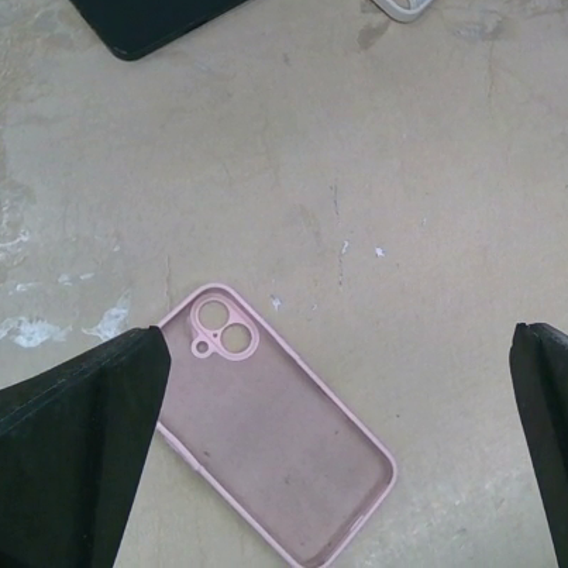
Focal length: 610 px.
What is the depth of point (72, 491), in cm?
10.0
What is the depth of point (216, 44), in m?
0.375
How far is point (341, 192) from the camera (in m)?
0.375
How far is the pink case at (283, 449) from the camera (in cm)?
32.8
